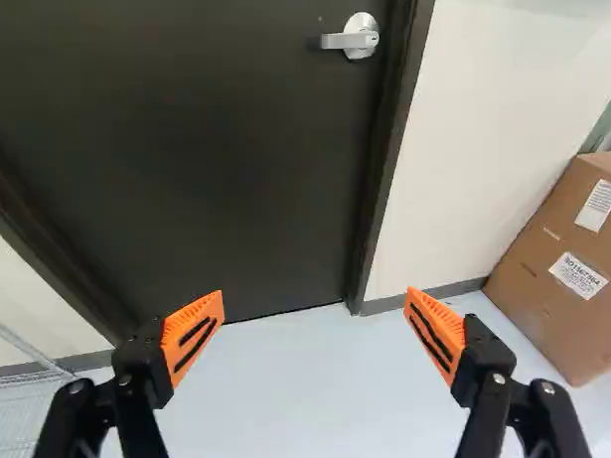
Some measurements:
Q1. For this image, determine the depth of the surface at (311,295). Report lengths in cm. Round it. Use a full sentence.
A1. The surface at (311,295) has a depth from the camera of 105 cm.

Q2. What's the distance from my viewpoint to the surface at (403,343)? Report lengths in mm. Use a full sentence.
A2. In camera coordinates, the surface at (403,343) has a depth of 967 mm.

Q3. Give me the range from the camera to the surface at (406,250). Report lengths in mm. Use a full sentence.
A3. The depth of the surface at (406,250) is 893 mm.

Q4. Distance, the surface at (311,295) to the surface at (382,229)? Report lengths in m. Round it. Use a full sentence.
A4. The surface at (311,295) and the surface at (382,229) sit about 0.45 m from each other.

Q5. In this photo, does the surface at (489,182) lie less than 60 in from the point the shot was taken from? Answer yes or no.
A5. yes

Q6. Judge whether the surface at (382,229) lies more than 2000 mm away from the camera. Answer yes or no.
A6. no

